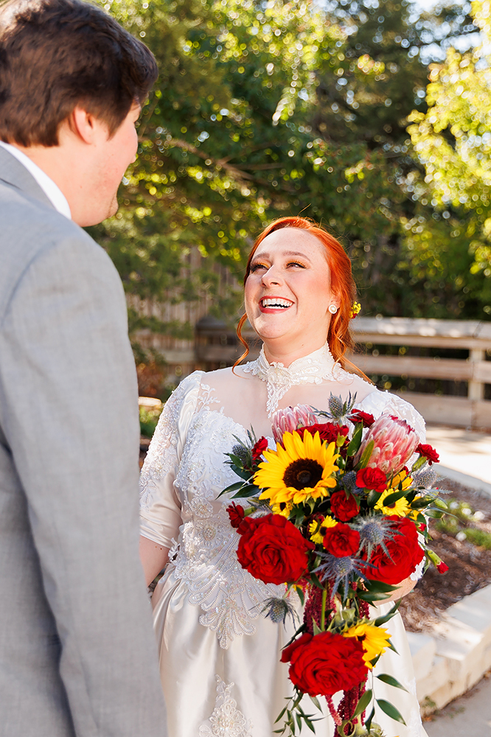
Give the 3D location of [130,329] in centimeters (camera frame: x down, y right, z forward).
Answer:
(-41, -120, 660)

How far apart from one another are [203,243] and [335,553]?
7.13 meters

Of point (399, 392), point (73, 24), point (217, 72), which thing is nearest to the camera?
point (73, 24)

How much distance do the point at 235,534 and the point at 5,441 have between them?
102 centimetres

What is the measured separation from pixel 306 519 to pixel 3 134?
2.90 feet

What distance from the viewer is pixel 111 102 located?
1.07 m

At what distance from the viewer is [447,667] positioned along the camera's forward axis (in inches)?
119

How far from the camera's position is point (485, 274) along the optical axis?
10.0 metres

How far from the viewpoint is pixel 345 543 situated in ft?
3.71

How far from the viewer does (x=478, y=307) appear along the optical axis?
448 inches

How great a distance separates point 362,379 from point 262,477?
3.33 feet

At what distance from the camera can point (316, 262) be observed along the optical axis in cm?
206

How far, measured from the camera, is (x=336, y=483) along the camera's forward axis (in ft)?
4.00

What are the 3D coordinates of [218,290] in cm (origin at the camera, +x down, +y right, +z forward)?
(-143, -49, 1158)

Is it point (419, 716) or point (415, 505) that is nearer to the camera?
point (415, 505)

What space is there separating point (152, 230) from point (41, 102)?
21.3ft

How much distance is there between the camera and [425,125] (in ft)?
26.5

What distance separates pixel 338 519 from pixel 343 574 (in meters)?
0.11

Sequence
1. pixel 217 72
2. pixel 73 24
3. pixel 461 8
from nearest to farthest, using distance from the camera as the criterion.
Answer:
pixel 73 24 < pixel 217 72 < pixel 461 8

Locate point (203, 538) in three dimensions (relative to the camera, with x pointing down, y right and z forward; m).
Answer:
(0.51, -0.12, 1.89)

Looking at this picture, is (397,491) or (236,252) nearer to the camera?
(397,491)

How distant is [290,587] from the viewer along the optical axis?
123cm

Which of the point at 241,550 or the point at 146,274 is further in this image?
the point at 146,274
